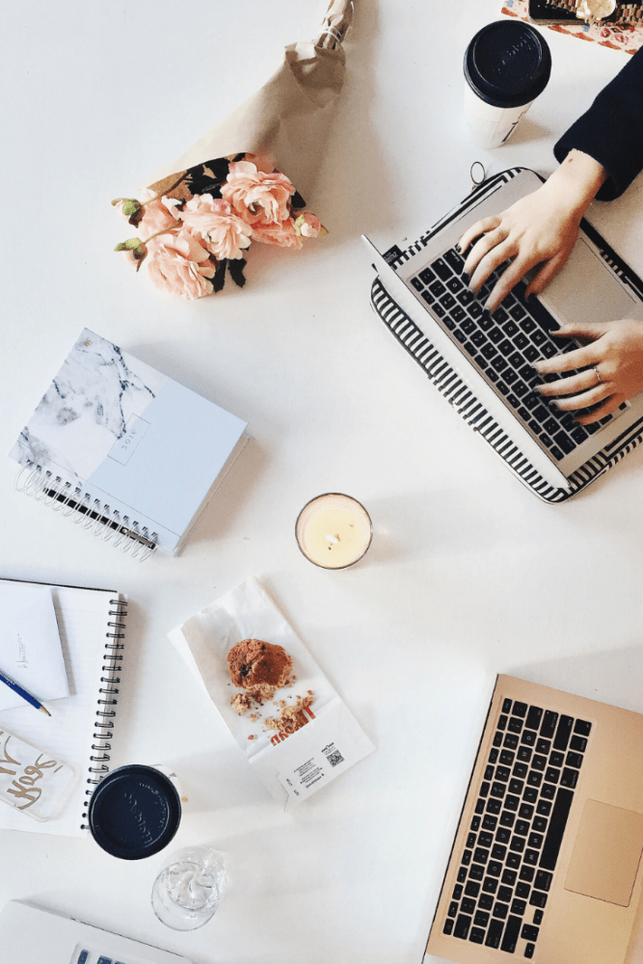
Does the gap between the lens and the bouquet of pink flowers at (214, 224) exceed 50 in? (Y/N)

N

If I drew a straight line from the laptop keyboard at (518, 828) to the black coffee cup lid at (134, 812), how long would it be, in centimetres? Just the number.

39.1

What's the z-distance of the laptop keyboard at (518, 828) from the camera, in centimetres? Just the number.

96.6

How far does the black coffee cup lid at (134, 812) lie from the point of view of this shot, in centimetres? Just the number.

98.5

